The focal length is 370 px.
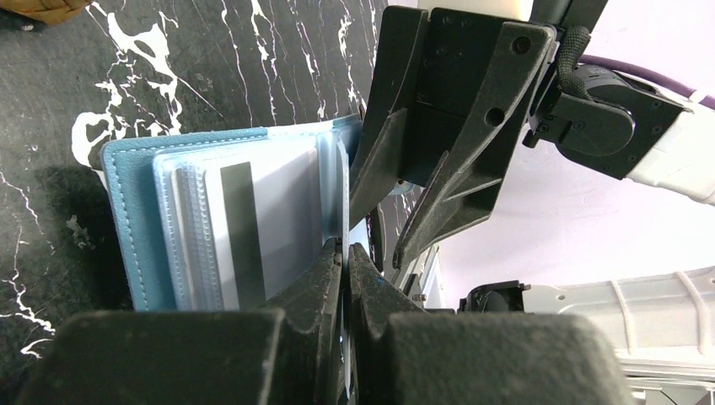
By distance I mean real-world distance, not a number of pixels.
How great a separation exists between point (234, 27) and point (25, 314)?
0.175 m

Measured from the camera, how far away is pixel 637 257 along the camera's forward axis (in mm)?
597

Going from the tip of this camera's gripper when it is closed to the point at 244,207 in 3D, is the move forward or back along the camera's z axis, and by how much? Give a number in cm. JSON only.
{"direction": "back", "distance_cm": 2.7}

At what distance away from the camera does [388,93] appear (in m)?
0.185

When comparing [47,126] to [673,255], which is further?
[673,255]

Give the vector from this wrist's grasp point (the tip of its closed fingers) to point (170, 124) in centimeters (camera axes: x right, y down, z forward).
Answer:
(-7.9, -5.4, 1.4)

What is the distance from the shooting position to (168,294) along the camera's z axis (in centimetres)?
12.4

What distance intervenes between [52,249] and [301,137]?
0.297 ft

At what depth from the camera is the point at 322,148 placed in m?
0.146

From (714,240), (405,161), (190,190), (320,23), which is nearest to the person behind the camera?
(190,190)

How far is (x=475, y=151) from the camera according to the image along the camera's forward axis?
0.167 m

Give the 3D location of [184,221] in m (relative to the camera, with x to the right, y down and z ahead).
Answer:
(-0.052, 0.005, 0.114)

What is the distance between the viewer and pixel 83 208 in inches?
4.93

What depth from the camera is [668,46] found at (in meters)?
0.495

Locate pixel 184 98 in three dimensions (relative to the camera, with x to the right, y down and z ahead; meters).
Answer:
(-0.079, -0.051, 0.172)

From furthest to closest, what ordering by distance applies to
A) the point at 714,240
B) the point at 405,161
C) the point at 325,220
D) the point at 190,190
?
the point at 714,240 > the point at 405,161 > the point at 325,220 > the point at 190,190

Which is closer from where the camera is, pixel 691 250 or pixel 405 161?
pixel 405 161

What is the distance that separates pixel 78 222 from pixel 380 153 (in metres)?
0.129

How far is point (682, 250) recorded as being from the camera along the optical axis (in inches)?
22.45

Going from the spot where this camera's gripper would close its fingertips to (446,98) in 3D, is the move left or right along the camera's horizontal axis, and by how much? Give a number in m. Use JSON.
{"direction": "right", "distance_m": 0.054}

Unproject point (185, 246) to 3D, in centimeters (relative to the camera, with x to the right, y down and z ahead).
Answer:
(-5.3, 1.3, 11.7)

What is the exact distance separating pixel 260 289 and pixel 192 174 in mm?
49

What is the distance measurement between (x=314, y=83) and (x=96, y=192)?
20.4cm

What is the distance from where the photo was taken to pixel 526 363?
31 millimetres

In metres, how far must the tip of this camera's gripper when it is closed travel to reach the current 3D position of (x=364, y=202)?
0.047

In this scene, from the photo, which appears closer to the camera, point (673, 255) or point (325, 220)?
point (325, 220)

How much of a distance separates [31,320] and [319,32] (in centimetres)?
29.0
